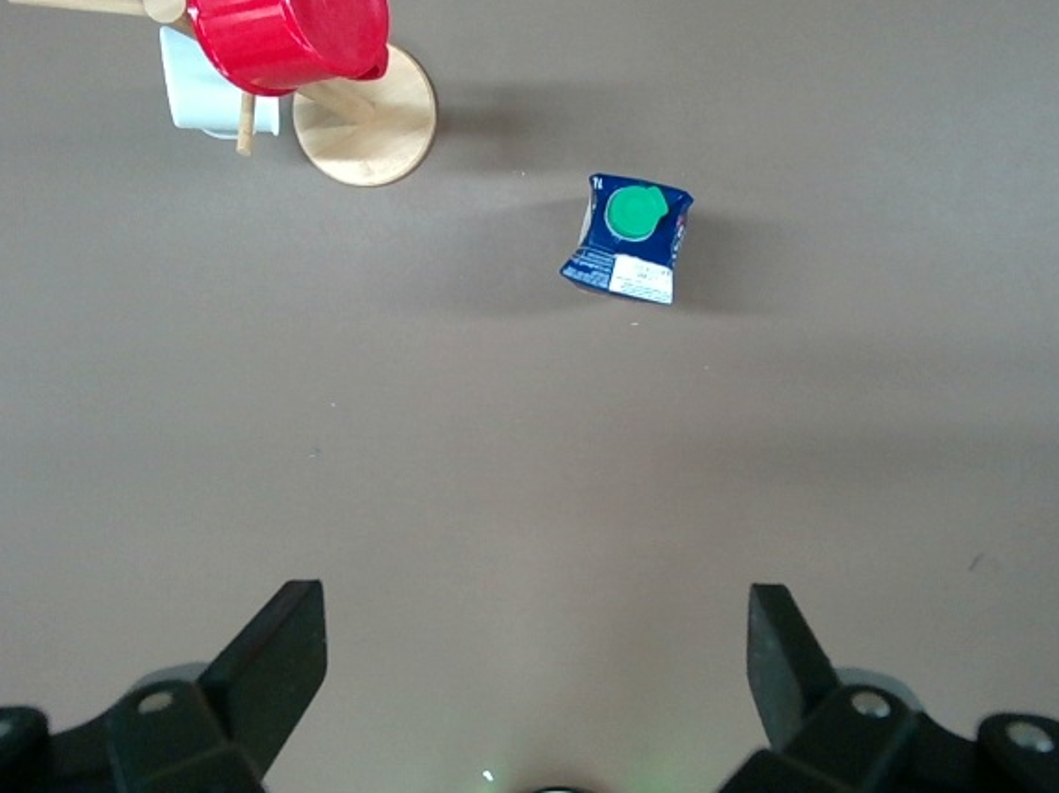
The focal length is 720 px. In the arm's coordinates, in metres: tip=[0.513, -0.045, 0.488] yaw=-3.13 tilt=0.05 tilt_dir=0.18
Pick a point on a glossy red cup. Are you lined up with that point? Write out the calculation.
Glossy red cup: at (288, 12)
Going straight down, the gripper lands at: (599, 370)
Gap right in the image ~ -0.132 m
Gap up in the image ~ 0.207 m
Image right, in the arm's axes = (cos(yaw), sin(yaw)) = (cos(-3.13), sin(-3.13)) = (-1.000, -0.012)
Image up, in the arm's axes = (-sin(yaw), cos(yaw)) = (0.012, -1.000)
Move = gap right * image right + gap up * image up = -0.132 * (-1.000, -0.012) + 0.207 * (0.012, -1.000) = (0.134, -0.205) m
New position = tip + move = (0.513, -0.045) + (0.134, -0.205) = (0.647, -0.250) m
Distance to move = sqrt(0.134**2 + (-0.205)**2) = 0.245 m
Lined up (within 0.02 m)? 0.245 >= 0.02, so no
